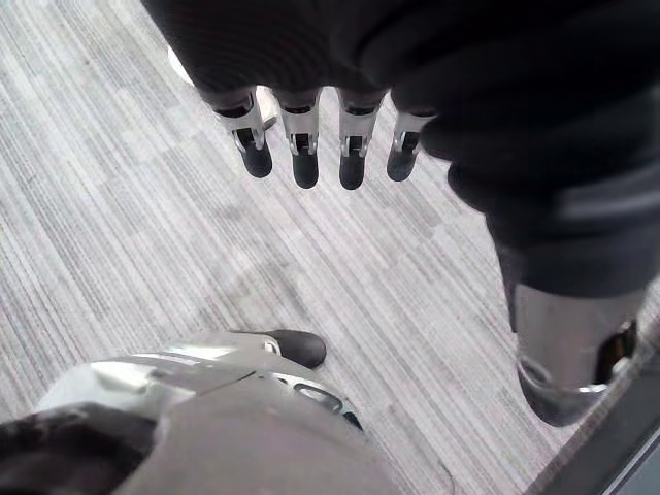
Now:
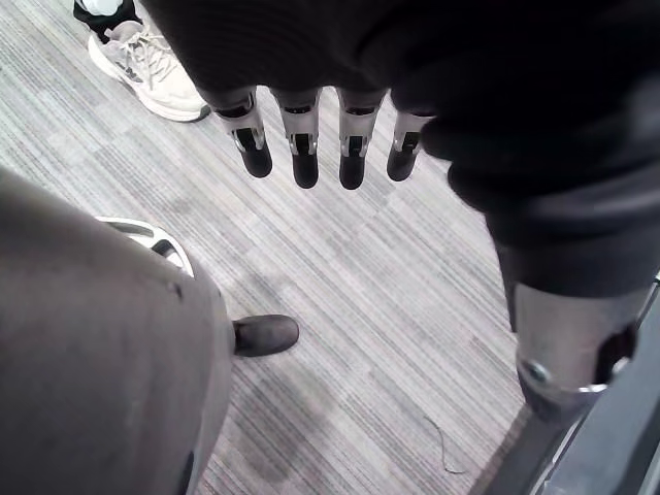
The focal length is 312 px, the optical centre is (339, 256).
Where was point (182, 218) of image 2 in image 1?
[232, 224]
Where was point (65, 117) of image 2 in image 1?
[140, 115]
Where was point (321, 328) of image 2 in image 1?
[347, 352]
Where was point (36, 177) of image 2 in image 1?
[108, 170]
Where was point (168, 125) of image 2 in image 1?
hidden
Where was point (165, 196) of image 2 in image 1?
[220, 202]
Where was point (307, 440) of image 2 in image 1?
hidden
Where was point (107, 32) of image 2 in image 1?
hidden
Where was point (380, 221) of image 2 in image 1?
[422, 253]
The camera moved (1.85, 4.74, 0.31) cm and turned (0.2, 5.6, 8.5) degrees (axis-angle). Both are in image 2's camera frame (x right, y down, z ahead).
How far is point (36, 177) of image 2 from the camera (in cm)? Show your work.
Match in image 1: (108, 170)
Lens distortion: small
Without the rotation = (108, 170) rotated by (-0.2, -5.6, -8.5) degrees = (46, 204)
Shift in y = 204 - 177 = 27 px
Pixels from centre = 204 - 256 = -52 px
Depth = (focal length * move down - pixels from centre * move ahead) / shift = (312 * 4.74 - (-52) * 0.31) / 27 = (1478.88 - (-16.12)) / 27 = 1495 / 27 = 55.4 cm
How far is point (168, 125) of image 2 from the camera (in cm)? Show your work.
Match in image 1: hidden, so can't triangulate
Depth ≈ 60.5 cm
